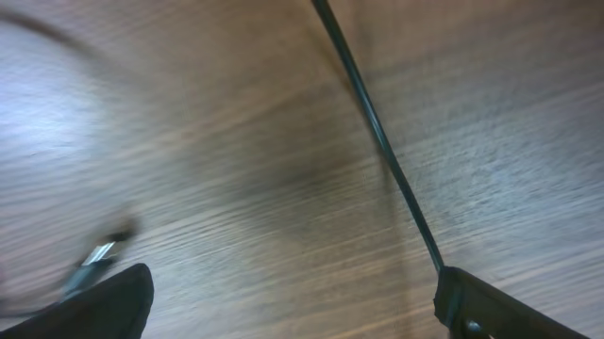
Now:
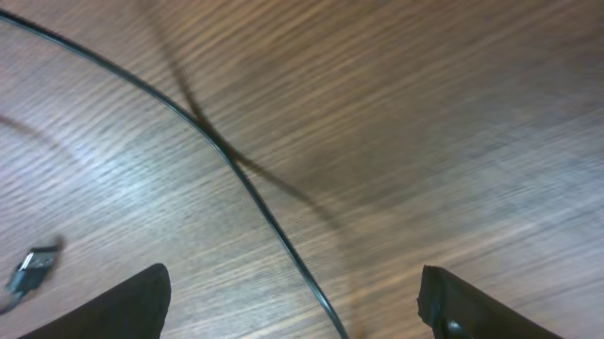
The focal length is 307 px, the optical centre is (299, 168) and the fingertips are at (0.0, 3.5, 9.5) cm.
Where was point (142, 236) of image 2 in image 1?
[254, 226]
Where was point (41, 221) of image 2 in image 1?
[113, 199]
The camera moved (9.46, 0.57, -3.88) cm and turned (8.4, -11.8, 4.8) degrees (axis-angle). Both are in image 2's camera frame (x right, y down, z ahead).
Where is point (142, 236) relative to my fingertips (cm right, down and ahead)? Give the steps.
Match in image 1: (254, 226)
Lens distortion: small
With the camera's turn undone = (254, 226) rotated by (-8.4, 11.8, -4.8) degrees = (324, 275)
Parallax in x = 324 - 142 = 182 px
Pixels from centre = 324 - 299 = 25 px
Depth = (focal length * move right - pixels from centre * move ahead) / parallax = (307 * 9.46 - 25 * (-3.88)) / 182 = (2904.22 - (-97)) / 182 = 3001.22 / 182 = 16.5 cm
Right of the camera = (x - centre x) * depth / focal length = (142 - 299) * 16.5 / 307 = -8.4 cm
Down from the camera = (y - centre y) * depth / focal length = (236 - 168) * 16.5 / 307 = 3.7 cm
Offset = (right, down, depth) - fingertips = (-8.4, 3.7, 16.5) - (0.0, 3.5, 9.5) = (-8.4, 0.2, 7.0) cm
If I closed now, would that point be between the fingertips? no
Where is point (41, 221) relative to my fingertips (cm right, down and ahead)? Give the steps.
Match in image 1: (113, 199)
Lens distortion: small
With the camera's turn undone = (113, 199) rotated by (-8.4, 11.8, -4.8) degrees = (192, 252)
Parallax in x = 192 - 41 = 151 px
Pixels from centre = 192 - 299 = -107 px
Depth = (focal length * move right - pixels from centre * move ahead) / parallax = (307 * 9.46 - (-107) * (-3.88)) / 151 = (2904.22 - 415.16) / 151 = 2489.06 / 151 = 16.5 cm
Right of the camera = (x - centre x) * depth / focal length = (41 - 299) * 16.5 / 307 = -13.9 cm
Down from the camera = (y - centre y) * depth / focal length = (221 - 168) * 16.5 / 307 = 2.8 cm
Offset = (right, down, depth) - fingertips = (-13.9, 2.8, 16.5) - (0.0, 3.5, 9.5) = (-13.9, -0.7, 7.0) cm
If I closed now, would that point be between the fingertips? no
